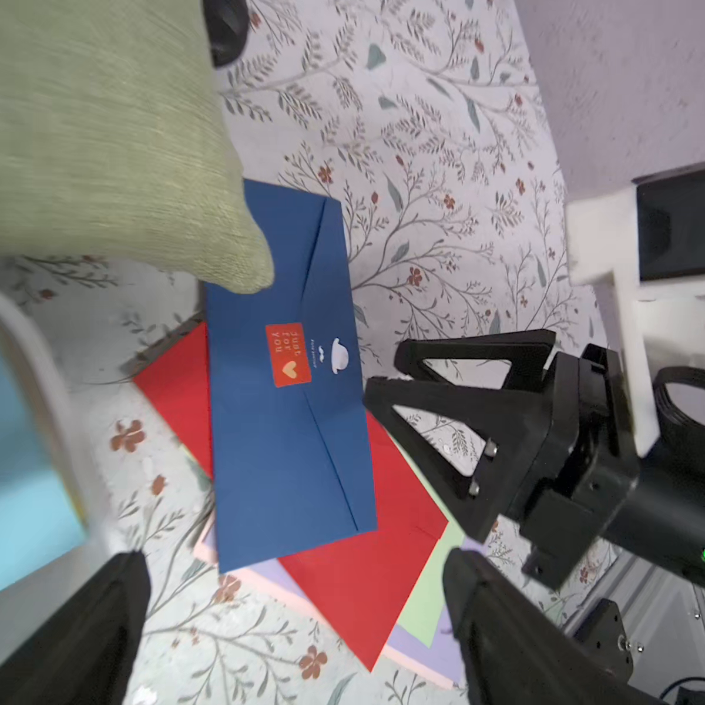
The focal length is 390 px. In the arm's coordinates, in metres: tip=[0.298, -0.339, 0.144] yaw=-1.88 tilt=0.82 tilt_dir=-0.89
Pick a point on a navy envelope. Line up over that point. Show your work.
Navy envelope: pixel (288, 439)
Spot straight below the gripper: (180, 496)
Error right in the picture: about 0.062 m
Error up in the picture: about 0.027 m
Picture right, in the arm's axes = (cos(yaw), sin(yaw)) = (cos(-1.88), sin(-1.88)) = (-0.304, -0.953)
Picture up, in the arm's axes = (-sin(yaw), cos(yaw)) = (0.953, -0.304)
Move = error right * picture right + error up * picture up = 0.062 * (-0.304, -0.953) + 0.027 * (0.953, -0.304) = (0.007, -0.067) m
Goal = tip + move = (0.298, -0.339) + (0.007, -0.067) = (0.305, -0.406) m
Distance to move = sqrt(0.007^2 + (-0.067)^2) = 0.067 m
Lined up already (within 0.02 m)? 0.067 >= 0.02, so no
